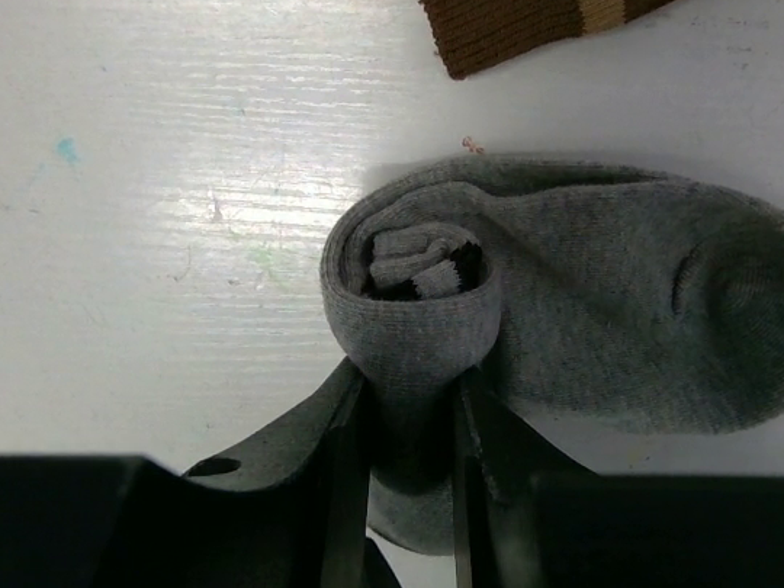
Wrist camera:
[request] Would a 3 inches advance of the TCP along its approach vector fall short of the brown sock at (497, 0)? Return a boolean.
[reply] False
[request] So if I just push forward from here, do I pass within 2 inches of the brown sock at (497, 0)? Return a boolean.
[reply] False
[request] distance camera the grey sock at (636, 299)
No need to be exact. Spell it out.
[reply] Six inches
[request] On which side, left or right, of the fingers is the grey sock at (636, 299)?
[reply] Right
